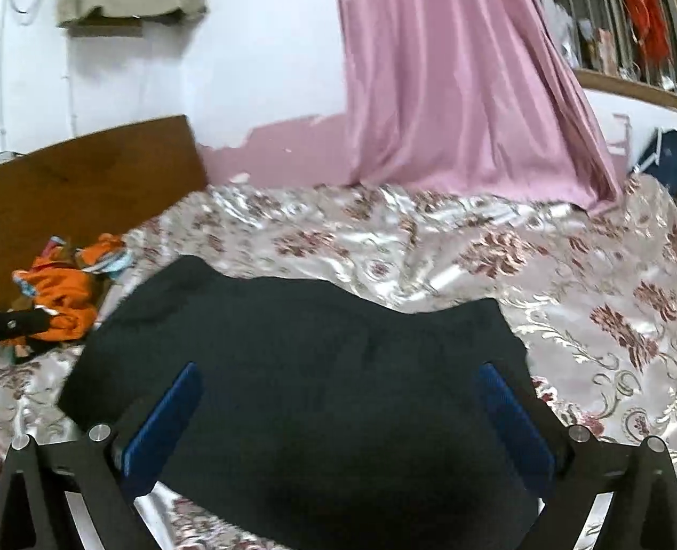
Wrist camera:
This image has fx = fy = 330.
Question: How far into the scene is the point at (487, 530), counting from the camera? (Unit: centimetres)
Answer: 17.4 centimetres

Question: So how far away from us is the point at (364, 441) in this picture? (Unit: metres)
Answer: 0.242 metres

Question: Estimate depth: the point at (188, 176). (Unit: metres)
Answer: 1.460 metres

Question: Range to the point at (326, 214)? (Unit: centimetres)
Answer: 104.7 centimetres

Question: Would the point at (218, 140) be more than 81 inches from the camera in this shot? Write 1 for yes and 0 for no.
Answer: 0

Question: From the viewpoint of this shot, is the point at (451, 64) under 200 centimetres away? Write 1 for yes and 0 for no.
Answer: 1

